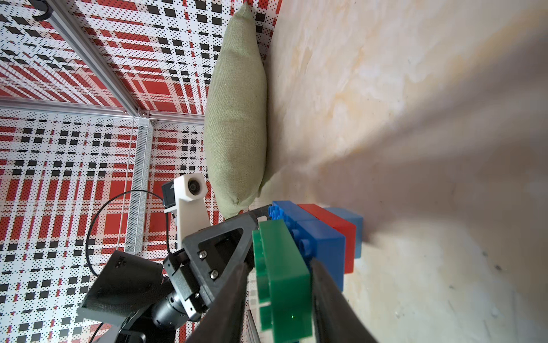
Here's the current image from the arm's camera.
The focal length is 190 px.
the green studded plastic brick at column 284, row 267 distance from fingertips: 0.5 in
